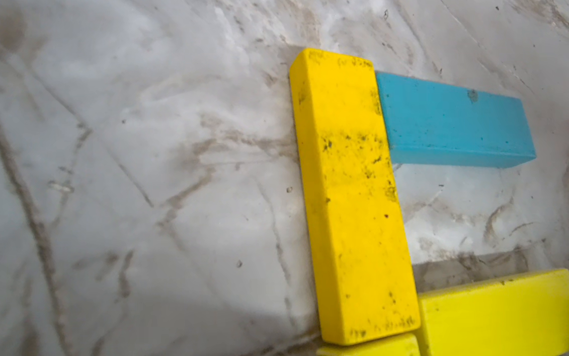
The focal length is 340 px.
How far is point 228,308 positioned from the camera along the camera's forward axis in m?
0.097

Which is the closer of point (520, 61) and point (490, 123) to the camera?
point (490, 123)

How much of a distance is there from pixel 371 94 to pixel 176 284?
0.288 feet

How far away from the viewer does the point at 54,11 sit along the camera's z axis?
100 mm

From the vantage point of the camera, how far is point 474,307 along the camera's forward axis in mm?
115

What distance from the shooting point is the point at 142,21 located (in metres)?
0.110

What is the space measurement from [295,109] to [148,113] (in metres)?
0.048

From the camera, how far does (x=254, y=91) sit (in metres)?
0.120

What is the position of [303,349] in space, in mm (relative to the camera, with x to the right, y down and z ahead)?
(6, 49, 102)

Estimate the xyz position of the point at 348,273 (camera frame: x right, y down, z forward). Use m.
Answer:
(0.019, 0.026, 0.099)

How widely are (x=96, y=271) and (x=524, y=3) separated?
11.12 inches

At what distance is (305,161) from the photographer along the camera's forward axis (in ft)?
0.376

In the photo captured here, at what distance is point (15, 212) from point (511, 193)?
0.643 ft

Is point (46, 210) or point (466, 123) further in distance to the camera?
point (466, 123)

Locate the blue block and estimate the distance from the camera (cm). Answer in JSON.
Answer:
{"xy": [453, 121], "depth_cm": 13.8}

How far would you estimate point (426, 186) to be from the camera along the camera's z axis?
14.2 cm

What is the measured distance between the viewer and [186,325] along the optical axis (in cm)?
9.1
